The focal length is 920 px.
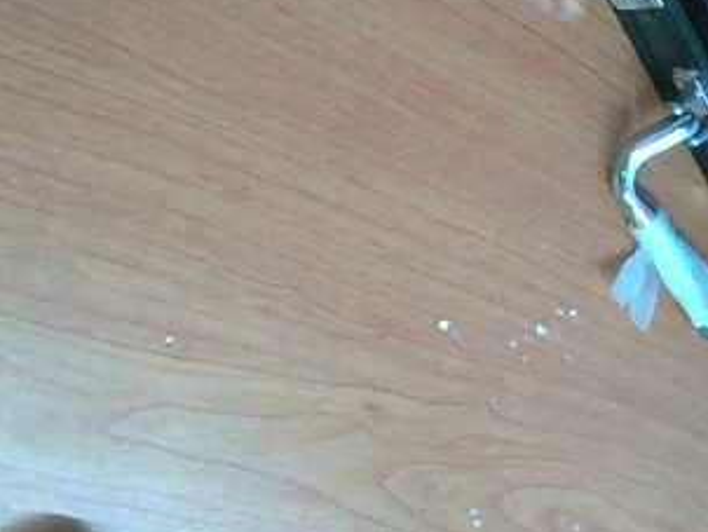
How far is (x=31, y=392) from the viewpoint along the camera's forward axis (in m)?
0.263

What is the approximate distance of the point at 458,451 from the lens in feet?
1.082

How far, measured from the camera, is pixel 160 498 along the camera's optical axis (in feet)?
0.936

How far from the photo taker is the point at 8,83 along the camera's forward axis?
24.5 cm

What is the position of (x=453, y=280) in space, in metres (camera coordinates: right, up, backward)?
(0.034, -0.004, -0.316)

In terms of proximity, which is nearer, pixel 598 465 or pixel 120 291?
pixel 120 291

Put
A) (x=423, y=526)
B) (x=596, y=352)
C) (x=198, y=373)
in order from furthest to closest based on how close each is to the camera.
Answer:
(x=596, y=352) > (x=423, y=526) > (x=198, y=373)

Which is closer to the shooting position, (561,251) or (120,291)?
(120,291)

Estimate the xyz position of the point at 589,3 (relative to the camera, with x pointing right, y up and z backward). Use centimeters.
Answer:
(8.5, 9.5, -32.0)

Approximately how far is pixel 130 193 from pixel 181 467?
0.085 metres

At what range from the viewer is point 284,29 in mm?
275

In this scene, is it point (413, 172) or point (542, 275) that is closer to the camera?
point (413, 172)

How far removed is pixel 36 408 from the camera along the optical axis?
10.43 inches

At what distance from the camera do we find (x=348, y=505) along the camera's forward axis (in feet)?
1.031

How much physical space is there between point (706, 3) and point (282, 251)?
0.531 feet

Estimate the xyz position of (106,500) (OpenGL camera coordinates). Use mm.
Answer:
(-72, -68, -278)

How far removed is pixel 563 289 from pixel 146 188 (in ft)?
0.518

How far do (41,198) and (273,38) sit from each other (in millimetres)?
81

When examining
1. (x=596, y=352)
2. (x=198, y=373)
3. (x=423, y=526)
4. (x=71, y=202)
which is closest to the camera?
(x=71, y=202)

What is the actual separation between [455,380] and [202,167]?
11.8 cm

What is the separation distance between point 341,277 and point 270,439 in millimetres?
55

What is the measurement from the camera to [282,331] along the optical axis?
0.292 m

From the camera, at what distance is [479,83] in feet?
1.007
